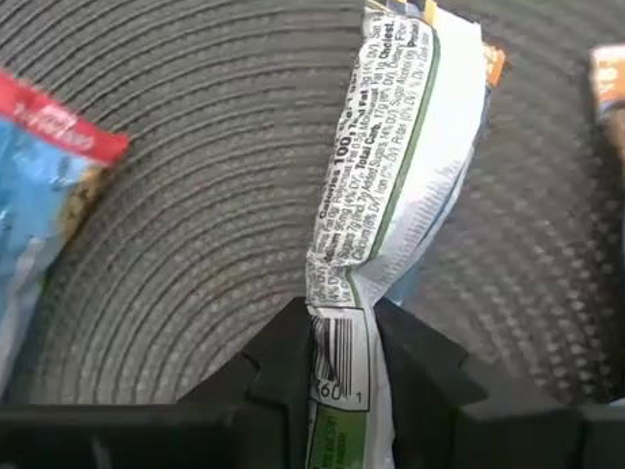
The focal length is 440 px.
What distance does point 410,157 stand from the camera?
97 millimetres

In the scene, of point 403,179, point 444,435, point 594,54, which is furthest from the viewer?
point 594,54

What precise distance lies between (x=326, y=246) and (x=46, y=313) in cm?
8.5

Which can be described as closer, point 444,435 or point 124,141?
point 444,435

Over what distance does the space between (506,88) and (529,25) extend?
1.9 centimetres

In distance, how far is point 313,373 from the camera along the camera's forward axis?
0.303ft

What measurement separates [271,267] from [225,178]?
0.028 metres

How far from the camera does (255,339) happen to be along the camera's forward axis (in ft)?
0.264

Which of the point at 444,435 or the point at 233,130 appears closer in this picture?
the point at 444,435

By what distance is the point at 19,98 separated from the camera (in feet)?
0.328

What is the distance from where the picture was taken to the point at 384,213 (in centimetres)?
9.7

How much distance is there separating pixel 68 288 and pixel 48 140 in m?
0.043

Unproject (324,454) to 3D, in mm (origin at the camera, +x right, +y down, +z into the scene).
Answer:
(2, 45, 91)

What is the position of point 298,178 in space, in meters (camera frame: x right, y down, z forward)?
(-0.004, -0.015, 0.121)

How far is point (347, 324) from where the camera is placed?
9.3cm

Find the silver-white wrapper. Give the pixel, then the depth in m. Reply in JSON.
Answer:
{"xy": [384, 168], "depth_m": 0.097}

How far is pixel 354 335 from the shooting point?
0.302ft

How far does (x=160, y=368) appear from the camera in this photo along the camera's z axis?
0.396 ft
